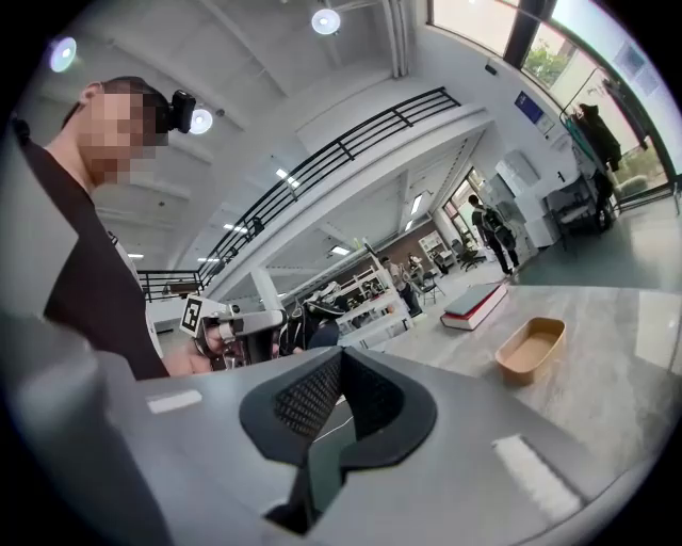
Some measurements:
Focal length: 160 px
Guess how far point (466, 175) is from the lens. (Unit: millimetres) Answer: I'd say 3523 millimetres.
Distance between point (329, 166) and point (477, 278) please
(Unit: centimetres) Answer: About 432.9 centimetres, straight-line.
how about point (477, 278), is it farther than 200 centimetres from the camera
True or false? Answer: true
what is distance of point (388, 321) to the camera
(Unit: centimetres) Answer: Roughly 269.0 centimetres.
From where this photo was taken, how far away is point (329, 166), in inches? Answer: Around 110.7 inches.
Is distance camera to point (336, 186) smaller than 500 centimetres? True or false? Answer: true
